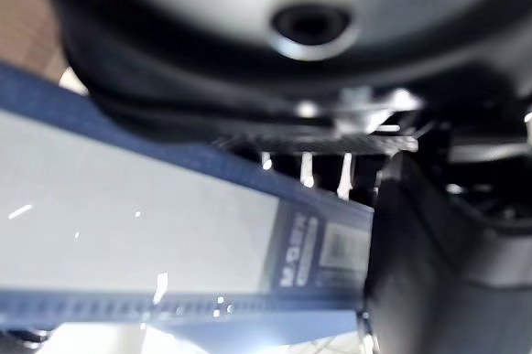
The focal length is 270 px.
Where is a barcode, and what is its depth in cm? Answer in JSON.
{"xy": [346, 244], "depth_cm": 9.4}
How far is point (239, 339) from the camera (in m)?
0.150
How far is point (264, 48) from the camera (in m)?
0.044
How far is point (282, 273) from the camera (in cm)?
8.0
